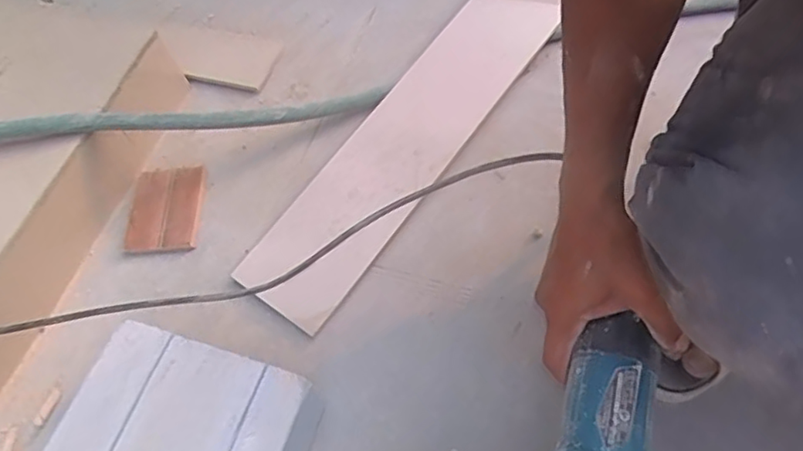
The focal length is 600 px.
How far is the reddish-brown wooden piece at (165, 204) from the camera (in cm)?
69.6
